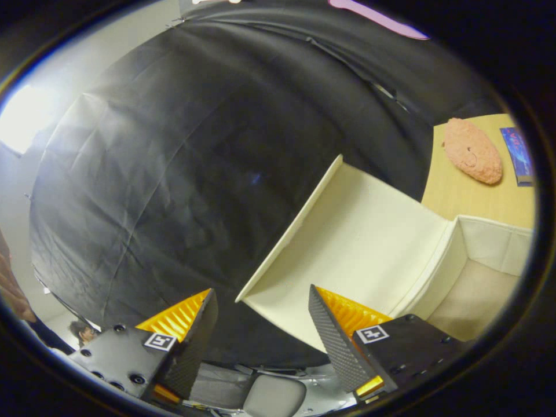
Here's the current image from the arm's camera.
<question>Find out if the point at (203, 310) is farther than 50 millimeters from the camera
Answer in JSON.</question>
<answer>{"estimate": true}</answer>
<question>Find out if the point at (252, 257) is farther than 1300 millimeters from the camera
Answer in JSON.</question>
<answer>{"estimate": false}</answer>
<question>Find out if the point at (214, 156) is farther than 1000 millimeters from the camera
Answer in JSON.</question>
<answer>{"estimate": false}</answer>
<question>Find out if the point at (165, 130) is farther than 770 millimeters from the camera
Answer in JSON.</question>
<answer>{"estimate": false}</answer>
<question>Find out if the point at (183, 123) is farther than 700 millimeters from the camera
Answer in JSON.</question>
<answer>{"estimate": false}</answer>
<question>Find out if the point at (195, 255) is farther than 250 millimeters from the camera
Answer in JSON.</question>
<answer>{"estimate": true}</answer>
